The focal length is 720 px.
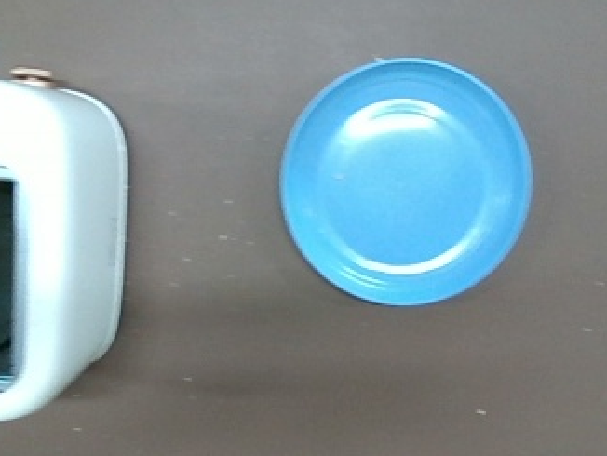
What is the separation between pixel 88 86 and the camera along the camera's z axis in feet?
1.94

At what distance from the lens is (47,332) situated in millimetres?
454

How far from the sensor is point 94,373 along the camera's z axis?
61.9 cm

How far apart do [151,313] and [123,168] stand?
126mm

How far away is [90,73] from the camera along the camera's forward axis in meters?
0.59

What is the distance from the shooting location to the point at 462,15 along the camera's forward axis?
0.59 meters

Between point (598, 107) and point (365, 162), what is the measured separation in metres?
0.20

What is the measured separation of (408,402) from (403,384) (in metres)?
0.02

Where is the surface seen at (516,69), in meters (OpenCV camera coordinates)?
(0.174, -0.129, 0.598)

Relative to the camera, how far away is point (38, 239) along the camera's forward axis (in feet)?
1.46

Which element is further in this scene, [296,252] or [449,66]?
[296,252]

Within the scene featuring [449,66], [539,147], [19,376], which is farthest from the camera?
[539,147]

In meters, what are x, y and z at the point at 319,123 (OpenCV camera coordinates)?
(0.012, -0.084, 0.583)

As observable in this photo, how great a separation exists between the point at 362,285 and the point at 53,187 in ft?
0.87

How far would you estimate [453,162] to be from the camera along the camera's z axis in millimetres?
597

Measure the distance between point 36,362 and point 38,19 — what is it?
0.957 feet

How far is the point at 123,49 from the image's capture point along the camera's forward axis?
0.59 metres

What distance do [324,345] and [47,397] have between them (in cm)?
24.2

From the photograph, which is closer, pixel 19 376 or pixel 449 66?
pixel 19 376

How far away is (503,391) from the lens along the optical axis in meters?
0.63

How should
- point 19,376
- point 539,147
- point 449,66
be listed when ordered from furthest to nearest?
1. point 539,147
2. point 449,66
3. point 19,376

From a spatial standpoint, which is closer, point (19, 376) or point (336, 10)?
point (19, 376)

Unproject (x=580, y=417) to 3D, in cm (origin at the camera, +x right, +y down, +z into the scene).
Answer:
(24.1, 16.6, 63.2)
